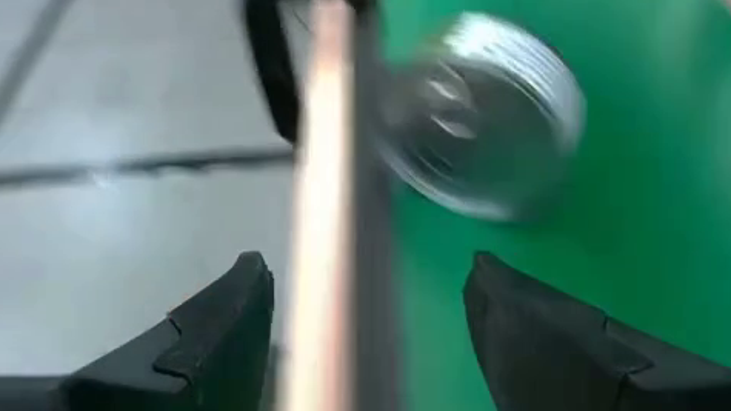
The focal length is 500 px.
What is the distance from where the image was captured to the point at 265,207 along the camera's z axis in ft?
4.189

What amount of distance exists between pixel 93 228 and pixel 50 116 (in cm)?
55.8

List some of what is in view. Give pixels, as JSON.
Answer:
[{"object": "thin metal rod", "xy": [331, 188]}]

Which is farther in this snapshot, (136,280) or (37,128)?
(37,128)

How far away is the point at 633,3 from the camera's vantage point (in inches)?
13.51

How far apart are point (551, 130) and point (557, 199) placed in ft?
0.176

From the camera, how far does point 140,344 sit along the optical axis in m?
0.064

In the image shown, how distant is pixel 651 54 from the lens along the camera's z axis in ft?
1.026

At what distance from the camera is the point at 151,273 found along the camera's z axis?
46.35 inches

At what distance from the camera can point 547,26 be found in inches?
13.23

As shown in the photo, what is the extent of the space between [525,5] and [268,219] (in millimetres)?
984

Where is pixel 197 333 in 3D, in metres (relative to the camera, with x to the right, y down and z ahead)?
(-0.023, 0.018, 0.068)

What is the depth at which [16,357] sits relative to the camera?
1060mm

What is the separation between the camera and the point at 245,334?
7.8 centimetres

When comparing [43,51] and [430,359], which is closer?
[430,359]

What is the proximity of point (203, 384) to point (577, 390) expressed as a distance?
4.9cm

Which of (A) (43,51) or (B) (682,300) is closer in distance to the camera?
(B) (682,300)

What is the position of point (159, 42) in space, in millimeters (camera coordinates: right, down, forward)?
(-756, -598, 1747)
